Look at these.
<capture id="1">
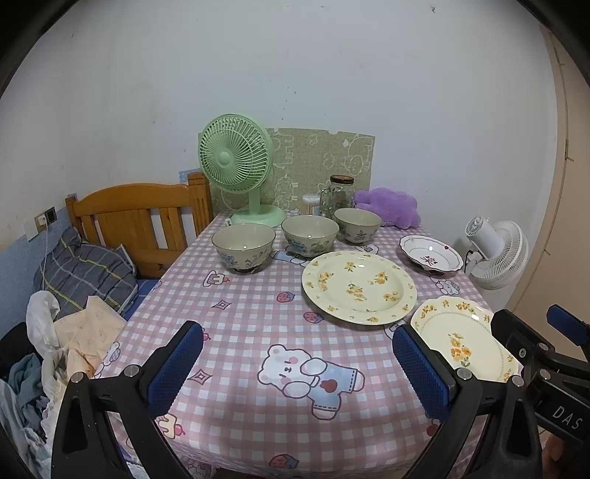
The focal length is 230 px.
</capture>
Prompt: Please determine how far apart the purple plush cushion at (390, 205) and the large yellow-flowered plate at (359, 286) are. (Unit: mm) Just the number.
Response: 368

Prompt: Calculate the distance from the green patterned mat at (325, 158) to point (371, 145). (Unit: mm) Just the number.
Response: 162

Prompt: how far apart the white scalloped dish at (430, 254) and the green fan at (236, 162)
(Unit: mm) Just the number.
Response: 545

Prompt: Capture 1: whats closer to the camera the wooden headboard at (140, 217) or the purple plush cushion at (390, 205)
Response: purple plush cushion

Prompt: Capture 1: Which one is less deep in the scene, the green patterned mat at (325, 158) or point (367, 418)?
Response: point (367, 418)

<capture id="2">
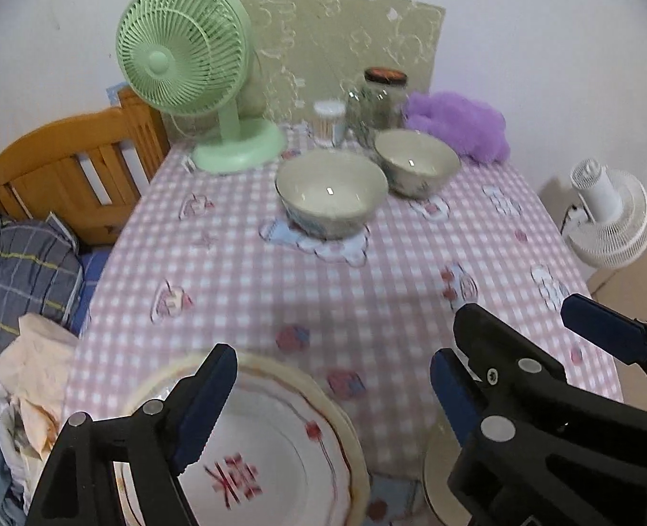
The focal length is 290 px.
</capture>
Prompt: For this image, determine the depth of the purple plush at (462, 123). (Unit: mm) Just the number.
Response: 444

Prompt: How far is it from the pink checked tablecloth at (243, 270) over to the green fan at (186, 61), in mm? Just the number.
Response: 262

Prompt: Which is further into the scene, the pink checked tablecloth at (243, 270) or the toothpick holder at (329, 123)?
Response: toothpick holder

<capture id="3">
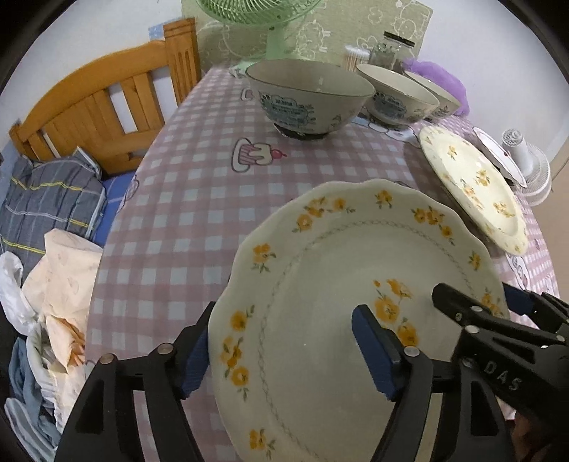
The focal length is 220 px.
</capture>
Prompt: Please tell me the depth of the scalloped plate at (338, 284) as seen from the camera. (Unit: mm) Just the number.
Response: 138

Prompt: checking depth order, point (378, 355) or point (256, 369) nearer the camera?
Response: point (378, 355)

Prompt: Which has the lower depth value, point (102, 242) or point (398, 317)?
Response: point (398, 317)

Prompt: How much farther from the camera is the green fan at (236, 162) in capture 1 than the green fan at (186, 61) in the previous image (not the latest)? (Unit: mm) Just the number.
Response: 240

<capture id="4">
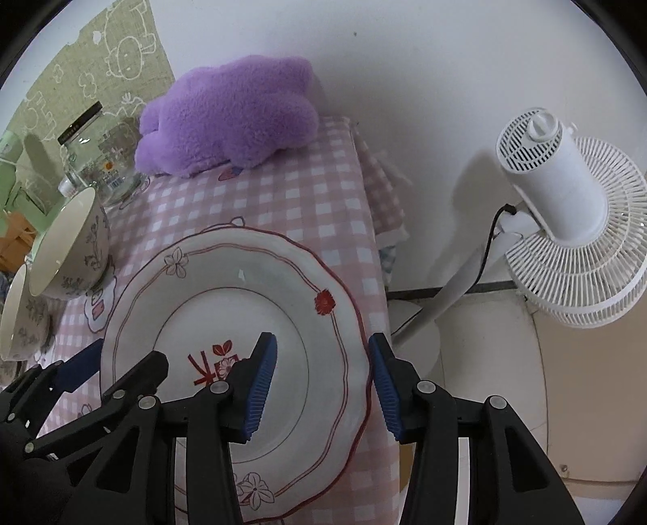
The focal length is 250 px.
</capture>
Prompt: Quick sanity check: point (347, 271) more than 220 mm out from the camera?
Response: No

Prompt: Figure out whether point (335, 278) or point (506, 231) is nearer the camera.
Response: point (335, 278)

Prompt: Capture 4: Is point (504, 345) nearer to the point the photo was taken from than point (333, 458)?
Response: No

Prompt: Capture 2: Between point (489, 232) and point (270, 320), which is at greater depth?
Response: point (489, 232)

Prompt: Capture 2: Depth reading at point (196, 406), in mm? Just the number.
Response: 76

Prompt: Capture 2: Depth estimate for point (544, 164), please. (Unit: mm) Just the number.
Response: 586

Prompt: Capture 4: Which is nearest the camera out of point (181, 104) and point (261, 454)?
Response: point (261, 454)

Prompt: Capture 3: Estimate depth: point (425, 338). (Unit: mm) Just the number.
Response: 122

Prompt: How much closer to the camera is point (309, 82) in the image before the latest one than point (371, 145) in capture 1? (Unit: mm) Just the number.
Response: 450

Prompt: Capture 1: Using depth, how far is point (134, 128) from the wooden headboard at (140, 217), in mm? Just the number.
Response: 385

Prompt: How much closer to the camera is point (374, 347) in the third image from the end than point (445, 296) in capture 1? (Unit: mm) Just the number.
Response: 63

